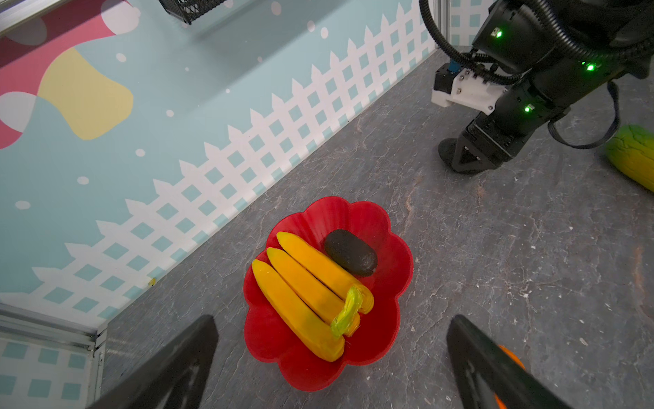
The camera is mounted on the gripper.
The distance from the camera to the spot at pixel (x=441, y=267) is 32.5 centimeters.
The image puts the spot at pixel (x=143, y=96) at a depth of 40.8 centimeters.
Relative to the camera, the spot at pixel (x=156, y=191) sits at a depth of 48.4 centimeters.
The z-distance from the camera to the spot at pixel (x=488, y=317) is 27.4 centimeters.
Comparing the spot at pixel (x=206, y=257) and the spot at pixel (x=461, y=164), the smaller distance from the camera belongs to the spot at pixel (x=461, y=164).
